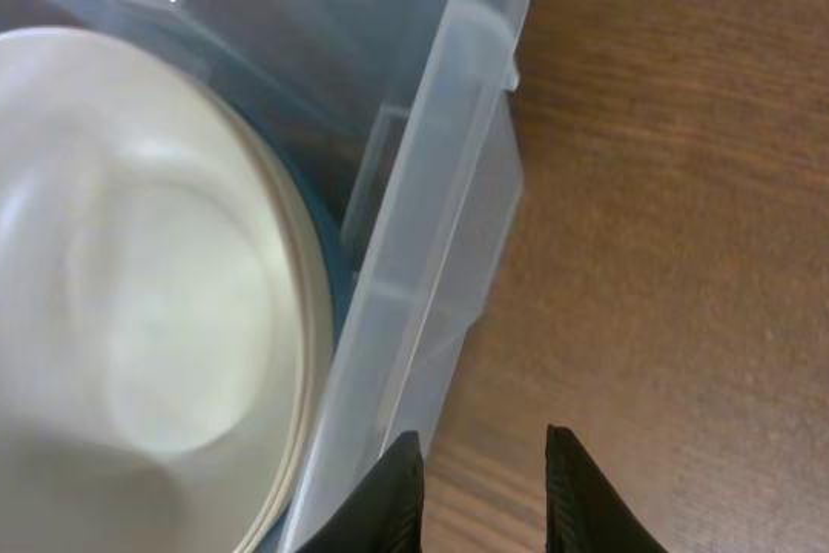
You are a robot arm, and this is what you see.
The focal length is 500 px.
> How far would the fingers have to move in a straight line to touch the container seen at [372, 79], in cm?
18.9
